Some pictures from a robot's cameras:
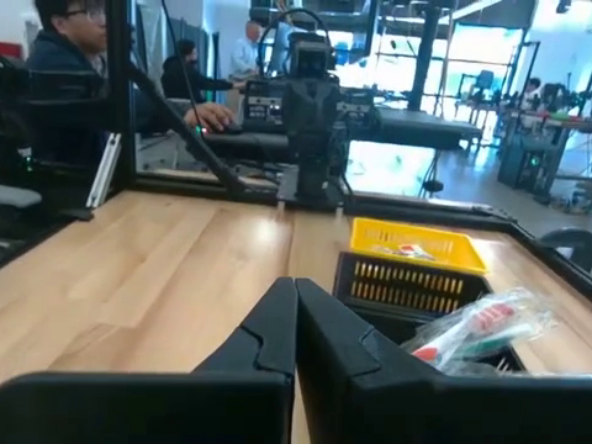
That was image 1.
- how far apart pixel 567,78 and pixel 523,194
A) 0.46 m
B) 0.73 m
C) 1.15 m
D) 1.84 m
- C
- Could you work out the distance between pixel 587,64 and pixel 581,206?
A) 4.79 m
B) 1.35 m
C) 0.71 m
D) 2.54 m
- B
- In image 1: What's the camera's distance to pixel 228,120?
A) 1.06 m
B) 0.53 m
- A
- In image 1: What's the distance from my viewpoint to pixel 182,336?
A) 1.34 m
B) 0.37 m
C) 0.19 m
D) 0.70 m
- B
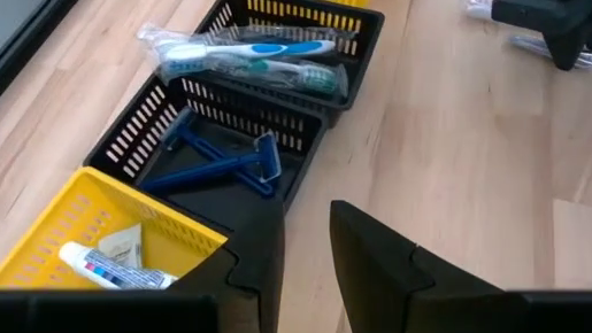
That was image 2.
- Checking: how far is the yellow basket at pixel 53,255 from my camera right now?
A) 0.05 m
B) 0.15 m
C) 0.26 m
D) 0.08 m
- C
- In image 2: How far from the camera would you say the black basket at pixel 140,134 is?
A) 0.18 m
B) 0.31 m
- B
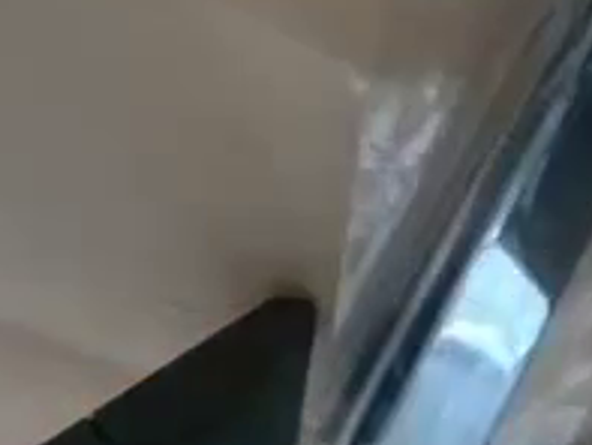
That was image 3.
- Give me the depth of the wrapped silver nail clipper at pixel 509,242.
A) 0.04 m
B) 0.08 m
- B
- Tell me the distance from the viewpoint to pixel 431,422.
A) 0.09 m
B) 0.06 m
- A
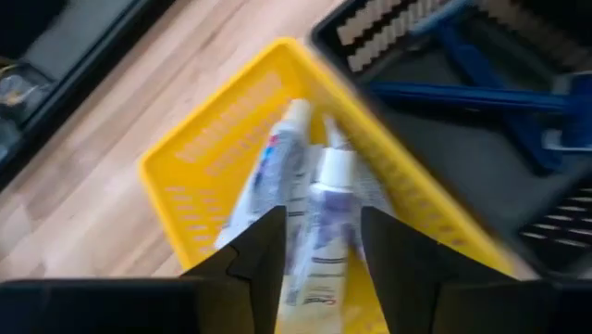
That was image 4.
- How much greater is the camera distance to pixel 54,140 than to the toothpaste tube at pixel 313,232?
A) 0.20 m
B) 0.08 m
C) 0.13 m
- C
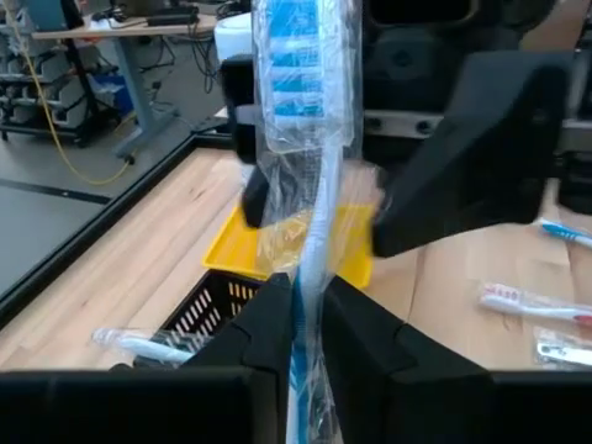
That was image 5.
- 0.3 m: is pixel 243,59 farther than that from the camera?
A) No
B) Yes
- A
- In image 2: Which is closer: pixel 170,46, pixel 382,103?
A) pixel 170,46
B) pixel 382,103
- A
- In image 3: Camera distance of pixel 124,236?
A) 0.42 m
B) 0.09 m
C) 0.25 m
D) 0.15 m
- B
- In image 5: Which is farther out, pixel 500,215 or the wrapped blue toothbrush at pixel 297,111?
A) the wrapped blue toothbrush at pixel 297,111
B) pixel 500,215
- B
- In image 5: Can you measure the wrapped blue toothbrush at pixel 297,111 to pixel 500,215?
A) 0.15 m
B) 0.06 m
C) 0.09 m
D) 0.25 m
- C
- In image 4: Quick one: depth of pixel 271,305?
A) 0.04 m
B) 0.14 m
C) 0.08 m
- C
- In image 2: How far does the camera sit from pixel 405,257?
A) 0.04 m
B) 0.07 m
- B
